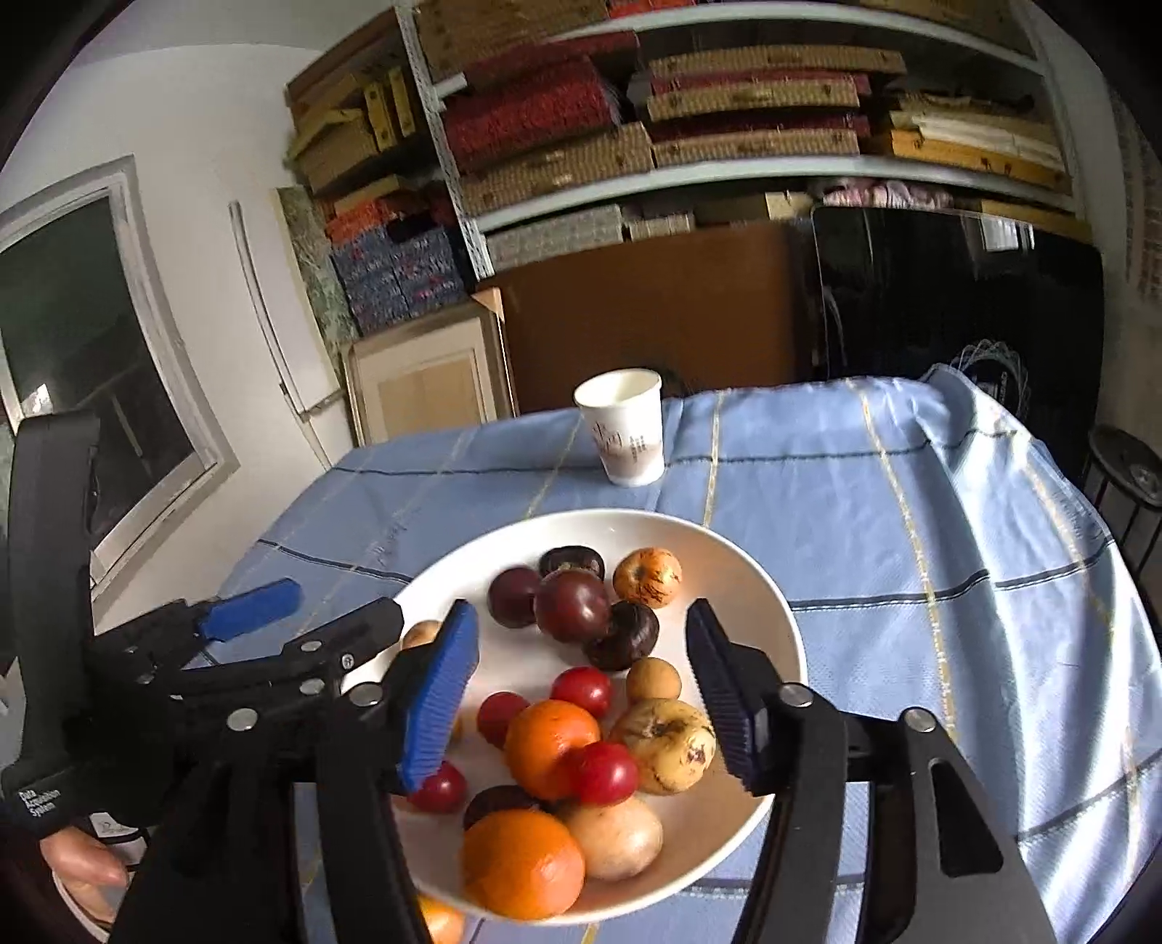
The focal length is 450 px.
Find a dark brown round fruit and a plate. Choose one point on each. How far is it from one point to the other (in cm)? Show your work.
Dark brown round fruit: pixel (514, 588), depth ≈ 26.4 cm
Plate: pixel (716, 814), depth ≈ 14.3 cm
Difference across the image ≈ 12.1 cm
Depth difference = 26.4 − 14.3 = 12.1 cm
Total distance = √(difference across the image² + depth difference²) = √(12.1² + 12.1²) = 17.1 cm
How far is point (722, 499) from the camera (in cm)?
34.6
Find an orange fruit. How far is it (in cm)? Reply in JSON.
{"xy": [522, 863], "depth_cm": 10.8}
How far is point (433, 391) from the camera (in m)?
1.317
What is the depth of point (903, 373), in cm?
87.6
